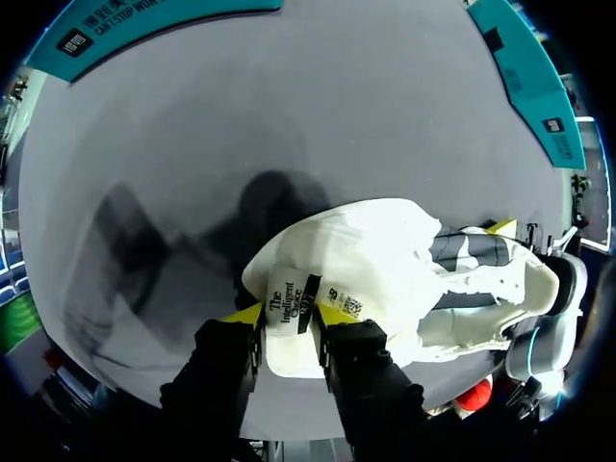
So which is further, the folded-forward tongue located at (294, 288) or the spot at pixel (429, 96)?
The spot at pixel (429, 96)
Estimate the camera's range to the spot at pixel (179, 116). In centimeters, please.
13.0 centimeters
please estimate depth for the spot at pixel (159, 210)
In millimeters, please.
142 millimeters
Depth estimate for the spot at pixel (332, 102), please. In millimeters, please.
138 millimeters
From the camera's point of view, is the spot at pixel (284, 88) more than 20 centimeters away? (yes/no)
No
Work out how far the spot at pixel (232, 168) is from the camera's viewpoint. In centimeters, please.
14.2 centimeters
